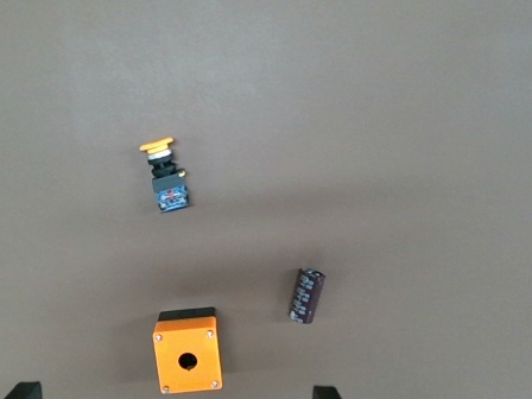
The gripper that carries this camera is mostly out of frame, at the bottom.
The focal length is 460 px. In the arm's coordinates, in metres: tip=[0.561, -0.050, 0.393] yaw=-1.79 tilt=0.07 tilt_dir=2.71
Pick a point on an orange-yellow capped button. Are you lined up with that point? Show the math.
Orange-yellow capped button: at (166, 175)
Spot straight below the gripper: (204, 218)
Offset right in the image ≈ -0.041 m
Offset up in the image ≈ 0.053 m
Image right, in the arm's axes = (cos(yaw), sin(yaw)) = (cos(-1.79), sin(-1.79)) = (-0.217, -0.976)
Image up, in the arm's axes = (-sin(yaw), cos(yaw)) = (0.976, -0.217)
Move = offset right * image right + offset up * image up = -0.041 * (-0.217, -0.976) + 0.053 * (0.976, -0.217) = (0.061, 0.029) m
New position = tip + move = (0.561, -0.050) + (0.061, 0.029) = (0.622, -0.021) m
Length of the move = sqrt(0.061^2 + 0.029^2) = 0.068 m
Lined up (within 0.02 m)? 0.068 >= 0.02, so no
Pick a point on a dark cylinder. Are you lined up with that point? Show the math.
Dark cylinder: at (308, 296)
Spot straight below the gripper: (204, 218)
Offset right in the image ≈ 0.121 m
Offset up in the image ≈ -0.090 m
Image right, in the arm's axes = (cos(yaw), sin(yaw)) = (cos(-1.79), sin(-1.79)) = (-0.217, -0.976)
Image up, in the arm's axes = (-sin(yaw), cos(yaw)) = (0.976, -0.217)
Move = offset right * image right + offset up * image up = 0.121 * (-0.217, -0.976) + (-0.090) * (0.976, -0.217) = (-0.114, -0.099) m
New position = tip + move = (0.561, -0.050) + (-0.114, -0.099) = (0.447, -0.149) m
Length of the move = sqrt((-0.114)^2 + (-0.099)^2) = 0.151 m
Lined up (within 0.02 m)? 0.151 >= 0.02, so no
